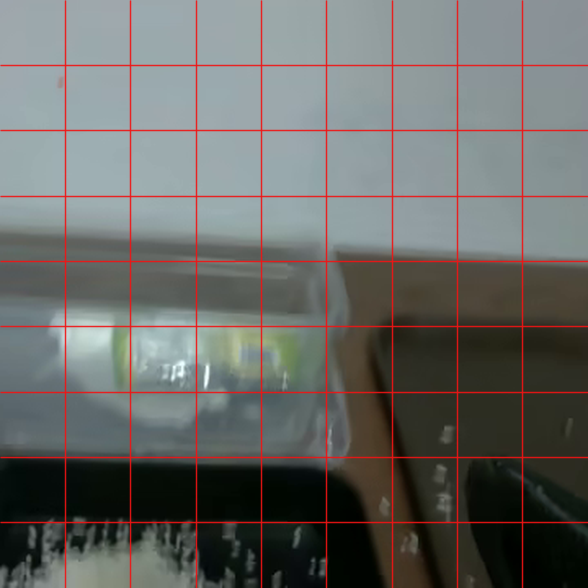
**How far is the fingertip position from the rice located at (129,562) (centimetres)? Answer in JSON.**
{"value_cm": 19.8}

